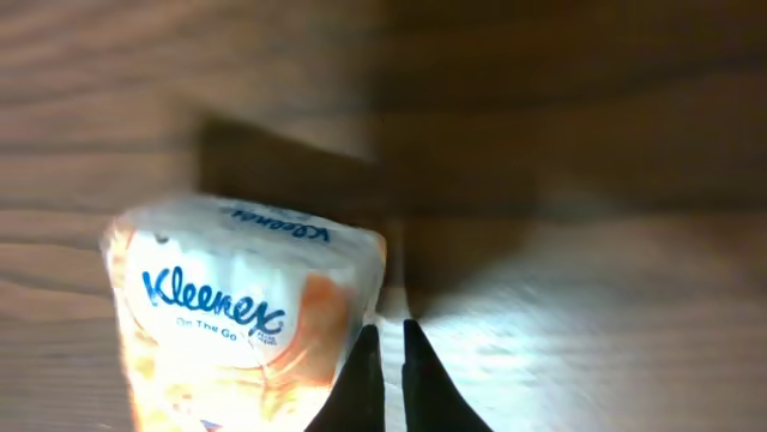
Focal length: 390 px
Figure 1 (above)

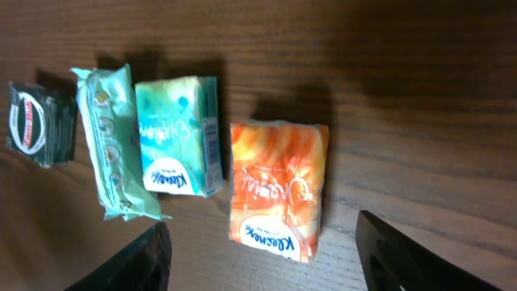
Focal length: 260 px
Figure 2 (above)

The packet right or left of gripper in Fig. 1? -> left
